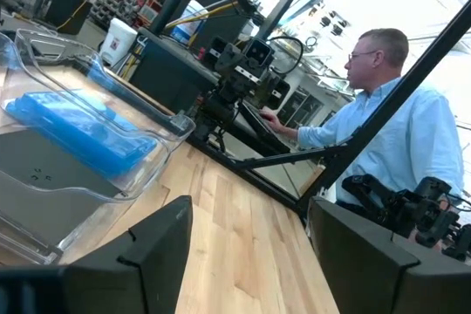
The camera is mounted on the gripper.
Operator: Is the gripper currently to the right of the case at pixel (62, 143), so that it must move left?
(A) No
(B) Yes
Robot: (B)
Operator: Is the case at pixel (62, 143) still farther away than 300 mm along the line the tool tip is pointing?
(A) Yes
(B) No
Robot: (B)
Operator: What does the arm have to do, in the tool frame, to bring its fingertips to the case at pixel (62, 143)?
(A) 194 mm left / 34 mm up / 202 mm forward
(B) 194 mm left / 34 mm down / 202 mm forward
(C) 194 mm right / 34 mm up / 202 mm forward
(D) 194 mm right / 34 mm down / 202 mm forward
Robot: (B)
